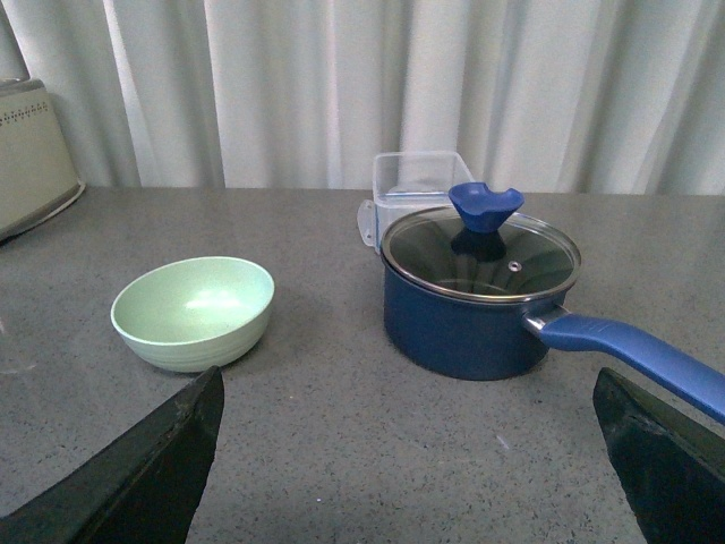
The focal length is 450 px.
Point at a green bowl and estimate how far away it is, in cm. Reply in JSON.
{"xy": [193, 314], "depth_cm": 43.3}
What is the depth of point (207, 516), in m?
0.27
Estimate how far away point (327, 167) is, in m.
0.76
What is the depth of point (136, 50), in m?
0.65
